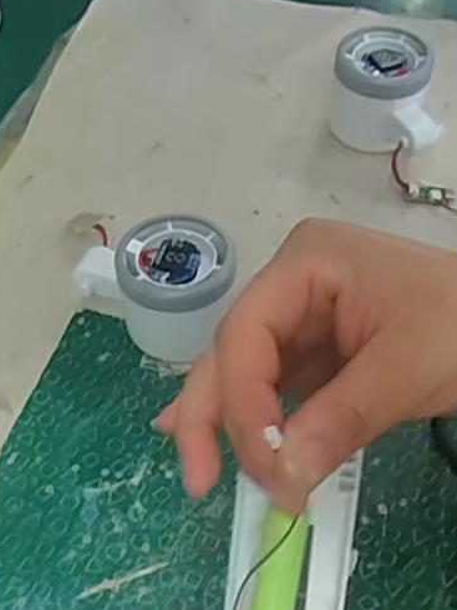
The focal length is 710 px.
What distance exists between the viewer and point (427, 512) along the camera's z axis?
0.320 metres

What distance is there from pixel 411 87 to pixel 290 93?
0.096m

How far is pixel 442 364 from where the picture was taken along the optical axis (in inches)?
7.62

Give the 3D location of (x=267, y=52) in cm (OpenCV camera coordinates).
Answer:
(2.8, -18.0, 55.4)

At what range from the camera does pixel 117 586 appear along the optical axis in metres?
0.297

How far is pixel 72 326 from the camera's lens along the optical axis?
0.391 metres

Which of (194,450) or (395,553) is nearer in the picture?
(194,450)

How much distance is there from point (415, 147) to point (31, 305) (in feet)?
0.820

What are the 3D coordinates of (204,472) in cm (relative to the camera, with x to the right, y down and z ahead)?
(-0.7, 5.1, 21.1)

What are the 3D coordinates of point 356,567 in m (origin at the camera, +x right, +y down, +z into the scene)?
(0.057, 0.117, 0.304)

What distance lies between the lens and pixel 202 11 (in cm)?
59.6

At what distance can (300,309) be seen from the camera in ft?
0.633

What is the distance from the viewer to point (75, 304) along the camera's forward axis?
15.69 inches

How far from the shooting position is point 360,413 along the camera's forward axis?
0.603ft

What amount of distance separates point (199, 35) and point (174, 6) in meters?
0.038

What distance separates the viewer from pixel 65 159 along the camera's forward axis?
0.471m

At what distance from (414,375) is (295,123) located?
0.348 m

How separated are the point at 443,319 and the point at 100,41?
0.448 metres
